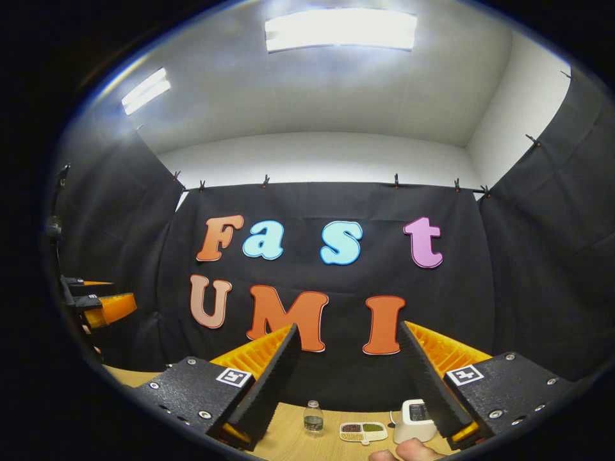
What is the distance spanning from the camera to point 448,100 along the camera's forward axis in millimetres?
1466

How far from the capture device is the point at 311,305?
78.2cm

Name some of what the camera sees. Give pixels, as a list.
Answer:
- small clear bottle [313,417]
- small white appliance [414,419]
- table [283,442]

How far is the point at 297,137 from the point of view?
2.67 metres

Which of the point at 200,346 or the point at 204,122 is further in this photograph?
the point at 204,122

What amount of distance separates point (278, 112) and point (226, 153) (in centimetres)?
97.8

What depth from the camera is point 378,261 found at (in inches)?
31.71

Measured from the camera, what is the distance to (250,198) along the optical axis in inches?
44.28

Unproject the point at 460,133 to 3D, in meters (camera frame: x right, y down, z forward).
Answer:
(1.890, -1.486, 1.824)

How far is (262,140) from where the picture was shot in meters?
2.66

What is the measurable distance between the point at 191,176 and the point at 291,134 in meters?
1.60

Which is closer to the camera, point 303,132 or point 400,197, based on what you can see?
point 400,197

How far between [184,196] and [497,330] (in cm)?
194.3

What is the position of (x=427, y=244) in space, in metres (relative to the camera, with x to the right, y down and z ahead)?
(0.528, 0.069, 0.796)

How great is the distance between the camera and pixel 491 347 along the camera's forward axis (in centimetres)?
46.2

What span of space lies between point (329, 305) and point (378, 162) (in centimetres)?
208.5

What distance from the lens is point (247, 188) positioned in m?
1.17

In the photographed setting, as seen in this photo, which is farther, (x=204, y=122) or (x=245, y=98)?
(x=204, y=122)
